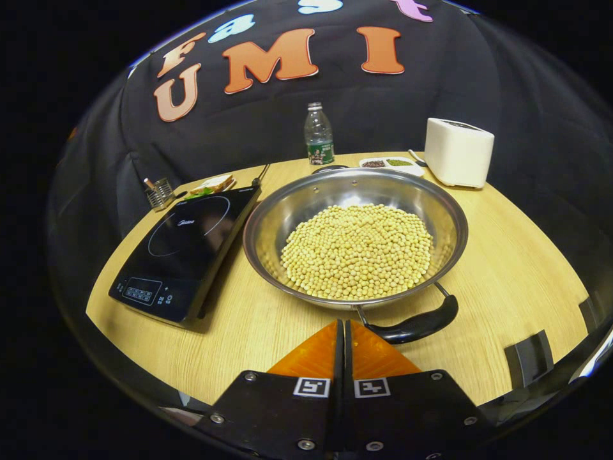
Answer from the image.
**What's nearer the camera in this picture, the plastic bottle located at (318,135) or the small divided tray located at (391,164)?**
The plastic bottle.

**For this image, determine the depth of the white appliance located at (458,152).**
I'd estimate 30.5 cm.

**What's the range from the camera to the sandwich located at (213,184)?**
Roughly 50.9 cm from the viewpoint.

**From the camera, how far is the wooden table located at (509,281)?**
Somewhere near 15.2 cm.

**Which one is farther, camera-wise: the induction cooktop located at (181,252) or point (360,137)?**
Point (360,137) is more distant.

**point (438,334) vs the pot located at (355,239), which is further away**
The pot located at (355,239) is deeper.

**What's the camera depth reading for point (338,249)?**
Roughly 24.7 cm.

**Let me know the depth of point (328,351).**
It's about 9.7 cm away.

